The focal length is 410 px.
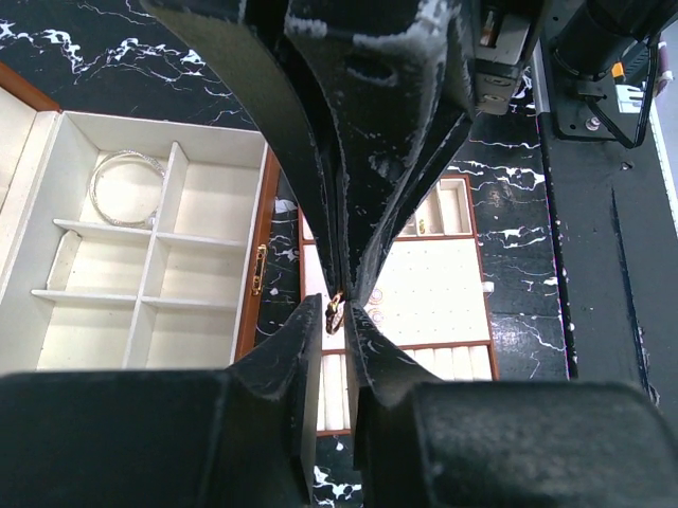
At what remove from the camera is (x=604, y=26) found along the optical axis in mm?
379

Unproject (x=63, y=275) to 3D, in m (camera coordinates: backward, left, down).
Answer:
(-0.336, 0.228, 0.015)

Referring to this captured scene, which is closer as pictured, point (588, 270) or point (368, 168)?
point (368, 168)

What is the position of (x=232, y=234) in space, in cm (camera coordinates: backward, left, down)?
(-36.3, 9.5, -2.1)

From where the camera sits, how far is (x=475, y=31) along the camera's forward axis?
0.250 feet

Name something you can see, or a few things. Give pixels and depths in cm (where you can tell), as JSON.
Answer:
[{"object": "pale bangle", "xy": [127, 188]}, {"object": "box", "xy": [253, 277], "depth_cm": 30.0}]

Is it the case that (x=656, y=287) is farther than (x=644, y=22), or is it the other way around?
(x=656, y=287)

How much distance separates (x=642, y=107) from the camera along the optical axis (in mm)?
363

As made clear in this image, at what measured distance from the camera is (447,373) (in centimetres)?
32.7

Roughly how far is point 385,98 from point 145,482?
61 mm

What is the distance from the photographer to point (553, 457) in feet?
0.099

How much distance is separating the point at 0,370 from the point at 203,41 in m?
0.324

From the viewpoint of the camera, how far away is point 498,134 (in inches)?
16.53

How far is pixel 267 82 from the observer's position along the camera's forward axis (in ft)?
0.260

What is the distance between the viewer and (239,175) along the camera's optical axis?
38.1 cm

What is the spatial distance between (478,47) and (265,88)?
0.050 metres

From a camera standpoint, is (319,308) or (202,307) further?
(202,307)

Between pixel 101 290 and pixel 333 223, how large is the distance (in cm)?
30.0
